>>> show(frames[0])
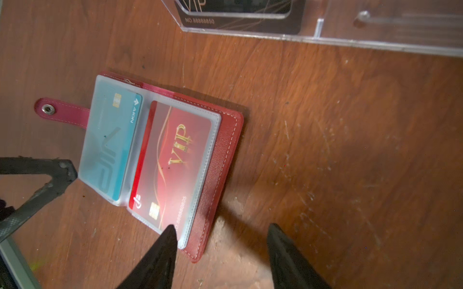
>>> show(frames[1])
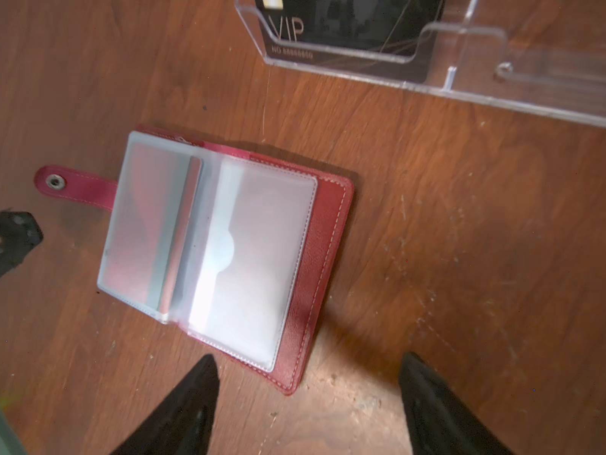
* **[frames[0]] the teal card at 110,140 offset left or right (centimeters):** 9.3 left
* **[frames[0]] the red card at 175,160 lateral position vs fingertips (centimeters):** 3.2 left
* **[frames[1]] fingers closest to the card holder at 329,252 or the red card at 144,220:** card holder
